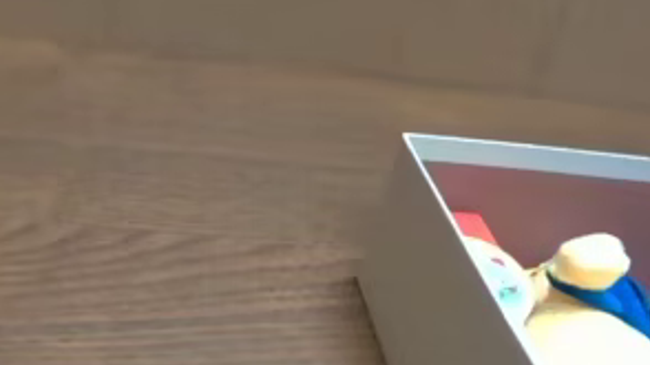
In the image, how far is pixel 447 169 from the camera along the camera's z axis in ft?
1.230

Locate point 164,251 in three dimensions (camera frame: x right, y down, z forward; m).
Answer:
(-0.088, 0.038, 0.386)

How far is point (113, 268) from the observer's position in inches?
14.32

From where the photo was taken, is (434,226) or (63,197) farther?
(63,197)

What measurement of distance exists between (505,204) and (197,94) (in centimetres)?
26.1

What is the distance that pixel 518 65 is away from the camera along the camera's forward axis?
2.231 ft

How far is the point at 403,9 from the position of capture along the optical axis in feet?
2.052

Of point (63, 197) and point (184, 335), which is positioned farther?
point (63, 197)

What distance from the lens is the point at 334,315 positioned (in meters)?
0.378

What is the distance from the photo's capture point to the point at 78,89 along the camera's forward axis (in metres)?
0.516

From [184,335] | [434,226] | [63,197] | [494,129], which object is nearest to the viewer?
[434,226]

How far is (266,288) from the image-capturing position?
0.381 metres

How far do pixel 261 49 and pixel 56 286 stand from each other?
33.2cm

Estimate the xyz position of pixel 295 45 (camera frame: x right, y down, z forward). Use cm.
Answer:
(-2.7, -11.9, 62.3)

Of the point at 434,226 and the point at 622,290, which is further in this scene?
the point at 622,290

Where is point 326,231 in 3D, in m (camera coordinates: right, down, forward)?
(-0.001, 0.029, 0.440)

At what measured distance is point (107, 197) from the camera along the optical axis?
0.411 meters

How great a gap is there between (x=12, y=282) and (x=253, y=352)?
0.404 feet

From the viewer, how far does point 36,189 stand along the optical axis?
0.403 metres

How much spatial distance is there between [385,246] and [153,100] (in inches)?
9.49

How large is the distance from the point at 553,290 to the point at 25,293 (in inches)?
9.62

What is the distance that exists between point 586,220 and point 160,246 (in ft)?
0.749

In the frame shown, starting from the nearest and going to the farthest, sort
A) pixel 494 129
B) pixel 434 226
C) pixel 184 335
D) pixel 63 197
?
pixel 434 226
pixel 184 335
pixel 63 197
pixel 494 129
